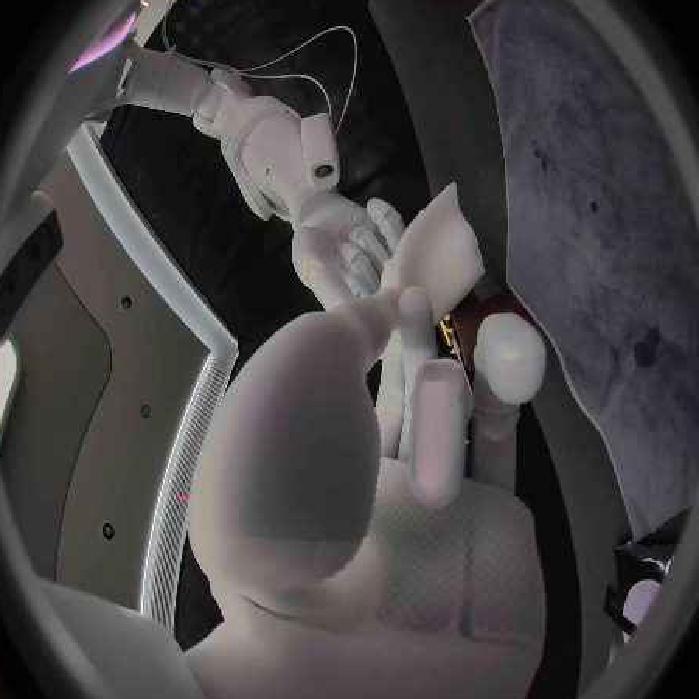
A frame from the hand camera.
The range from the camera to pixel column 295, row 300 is 1.386 m.
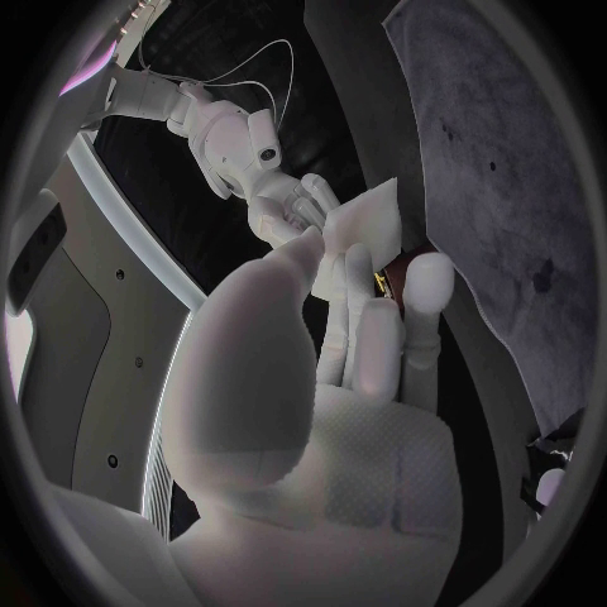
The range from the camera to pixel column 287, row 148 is 0.908 m.
